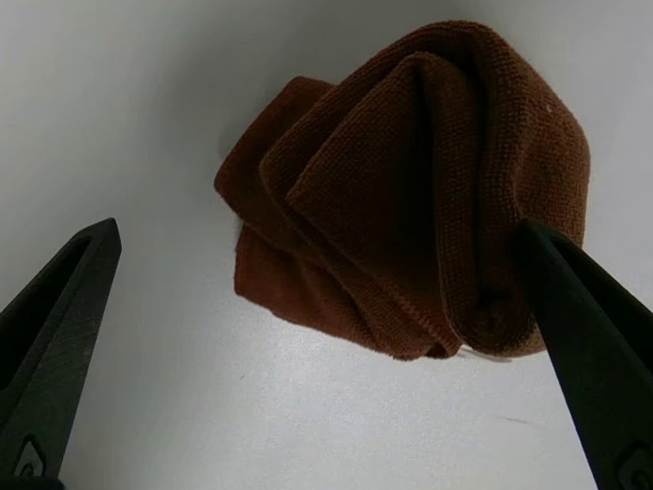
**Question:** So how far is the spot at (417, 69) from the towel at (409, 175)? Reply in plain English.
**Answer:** The towel at (409, 175) lies at a distance from the spot at (417, 69) of about 2.8 centimetres.

